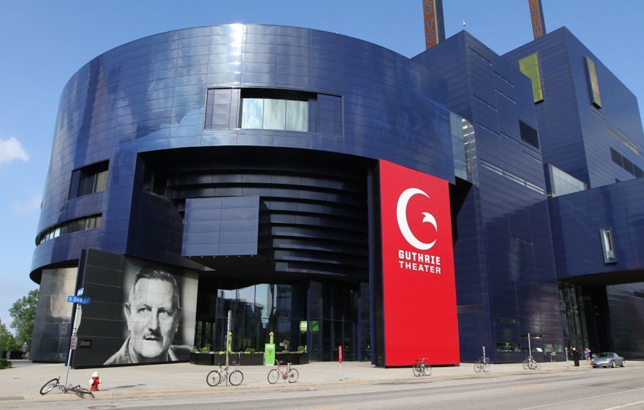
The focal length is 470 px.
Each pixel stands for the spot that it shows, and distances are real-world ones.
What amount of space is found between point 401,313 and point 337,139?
1635cm

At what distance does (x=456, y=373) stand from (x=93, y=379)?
24693 mm

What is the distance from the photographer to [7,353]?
57312 mm

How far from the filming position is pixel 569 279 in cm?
6575

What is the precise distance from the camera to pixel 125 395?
19078 mm

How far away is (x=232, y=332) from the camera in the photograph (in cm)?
4538

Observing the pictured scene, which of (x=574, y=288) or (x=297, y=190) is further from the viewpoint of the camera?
(x=574, y=288)

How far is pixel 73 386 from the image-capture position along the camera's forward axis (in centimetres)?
2031

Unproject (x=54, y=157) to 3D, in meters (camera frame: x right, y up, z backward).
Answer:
(-28.06, 5.03, -49.31)

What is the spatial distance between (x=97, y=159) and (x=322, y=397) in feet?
111

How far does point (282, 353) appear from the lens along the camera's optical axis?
39.9m

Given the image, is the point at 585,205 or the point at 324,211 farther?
the point at 585,205

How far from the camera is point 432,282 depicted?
44.0 meters

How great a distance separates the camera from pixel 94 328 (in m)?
35.8

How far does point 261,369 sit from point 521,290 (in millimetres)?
34679

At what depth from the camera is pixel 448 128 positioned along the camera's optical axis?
52.0 m

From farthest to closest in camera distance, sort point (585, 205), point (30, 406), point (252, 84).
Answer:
point (585, 205) > point (252, 84) > point (30, 406)

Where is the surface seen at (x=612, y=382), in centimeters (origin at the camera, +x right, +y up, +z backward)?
(1524, -932, -2470)

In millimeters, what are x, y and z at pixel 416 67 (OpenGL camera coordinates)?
(10165, 14750, -50438)

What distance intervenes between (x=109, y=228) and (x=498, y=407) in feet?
114

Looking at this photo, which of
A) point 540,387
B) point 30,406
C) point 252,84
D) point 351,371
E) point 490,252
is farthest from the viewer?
point 490,252

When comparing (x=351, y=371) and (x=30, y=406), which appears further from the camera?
(x=351, y=371)

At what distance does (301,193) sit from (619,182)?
1682 inches
